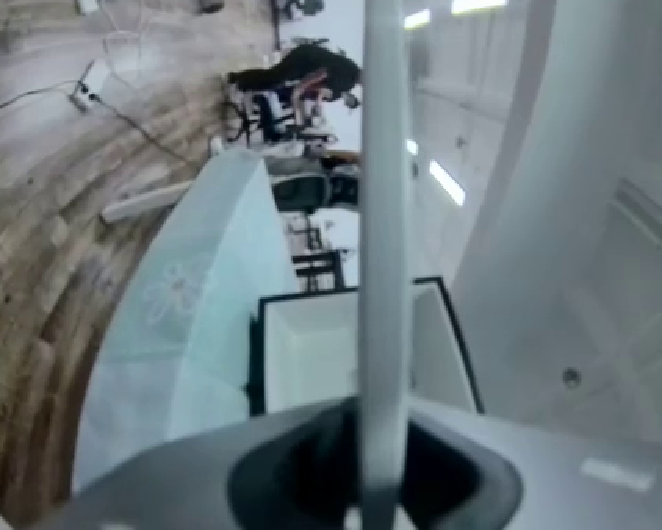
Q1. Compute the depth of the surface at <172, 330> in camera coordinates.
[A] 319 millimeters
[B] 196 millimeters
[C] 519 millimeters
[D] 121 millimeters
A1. [A] 319 millimeters

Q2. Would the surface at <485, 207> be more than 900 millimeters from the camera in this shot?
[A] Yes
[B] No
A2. [A] Yes

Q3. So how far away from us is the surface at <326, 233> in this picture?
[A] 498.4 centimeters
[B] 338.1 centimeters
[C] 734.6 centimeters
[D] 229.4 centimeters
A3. [A] 498.4 centimeters

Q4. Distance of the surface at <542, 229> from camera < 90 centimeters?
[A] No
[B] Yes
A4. [A] No

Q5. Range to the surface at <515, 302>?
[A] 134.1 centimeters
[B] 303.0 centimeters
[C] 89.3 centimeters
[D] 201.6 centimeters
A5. [D] 201.6 centimeters

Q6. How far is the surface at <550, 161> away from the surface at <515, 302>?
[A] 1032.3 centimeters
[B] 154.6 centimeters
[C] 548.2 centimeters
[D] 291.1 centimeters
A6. [B] 154.6 centimeters

